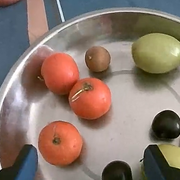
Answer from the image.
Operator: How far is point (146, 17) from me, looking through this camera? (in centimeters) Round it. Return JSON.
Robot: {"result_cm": 20}
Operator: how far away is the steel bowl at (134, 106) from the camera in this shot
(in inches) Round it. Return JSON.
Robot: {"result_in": 7}
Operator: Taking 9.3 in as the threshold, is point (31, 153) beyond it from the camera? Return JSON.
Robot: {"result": false}
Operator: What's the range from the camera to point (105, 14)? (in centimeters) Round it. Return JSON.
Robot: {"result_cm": 21}
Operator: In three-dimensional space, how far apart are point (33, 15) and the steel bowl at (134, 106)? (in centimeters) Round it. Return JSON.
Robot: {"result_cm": 18}
